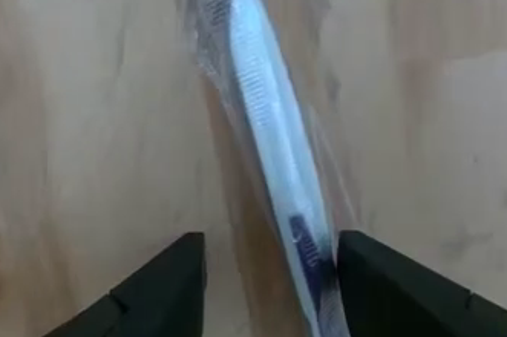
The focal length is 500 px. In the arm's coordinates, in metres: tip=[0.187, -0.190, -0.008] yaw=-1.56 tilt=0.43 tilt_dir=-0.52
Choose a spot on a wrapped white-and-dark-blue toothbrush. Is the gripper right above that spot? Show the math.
Wrapped white-and-dark-blue toothbrush: pixel (264, 111)
Spot straight below the gripper: (267, 246)
Error right in the picture ≈ -0.002 m
Error up in the picture ≈ 0.030 m
Picture right, in the arm's axes = (cos(yaw), sin(yaw)) = (cos(-1.56), sin(-1.56)) = (0.011, -1.000)
Picture up, in the arm's axes = (-sin(yaw), cos(yaw)) = (1.000, 0.011)
Move = error right × picture right + error up × picture up = -0.002 × (0.011, -1.000) + 0.030 × (1.000, 0.011) = (0.030, 0.002) m
Goal = tip + move = (0.187, -0.190) + (0.030, 0.002) = (0.217, -0.188) m
Distance to move = √(0.030² + 0.002²) = 0.030 m
Lined up (within 0.02 m)? 0.030 ≥ 0.02, so no
